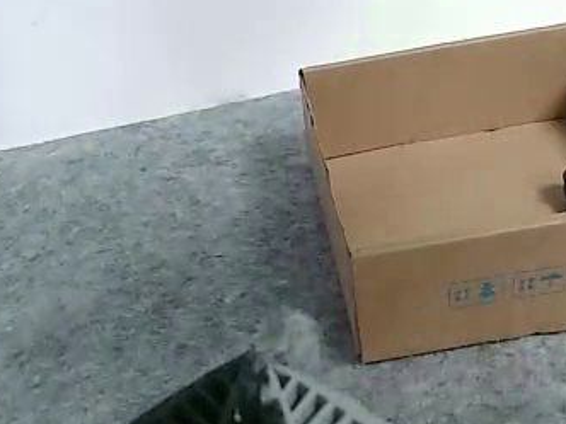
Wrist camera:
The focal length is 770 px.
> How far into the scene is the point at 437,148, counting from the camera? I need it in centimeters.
About 38.6 centimeters from the camera.
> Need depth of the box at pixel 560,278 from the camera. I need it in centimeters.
I'd say 26.1 centimeters.
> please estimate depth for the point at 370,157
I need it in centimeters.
It's 38.8 centimeters away.
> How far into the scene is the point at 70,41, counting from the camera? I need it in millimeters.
The depth is 436 millimeters.
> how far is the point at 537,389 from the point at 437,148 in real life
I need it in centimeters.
Somewhere around 15.9 centimeters.
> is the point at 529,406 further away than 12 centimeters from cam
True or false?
true
